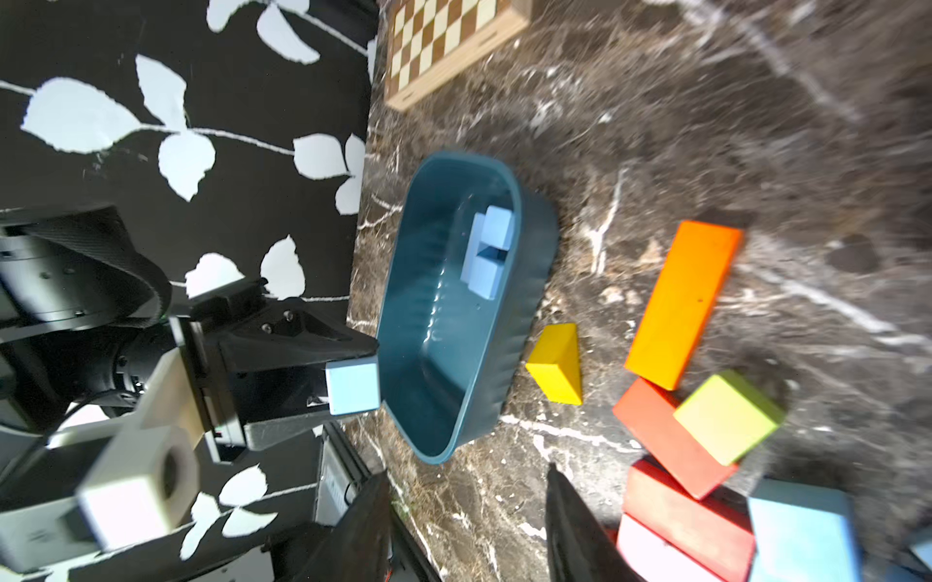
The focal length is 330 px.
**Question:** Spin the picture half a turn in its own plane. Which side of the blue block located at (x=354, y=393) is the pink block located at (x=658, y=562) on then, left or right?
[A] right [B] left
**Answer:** B

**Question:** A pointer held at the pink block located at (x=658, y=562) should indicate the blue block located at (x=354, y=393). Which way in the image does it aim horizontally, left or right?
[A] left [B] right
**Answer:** A

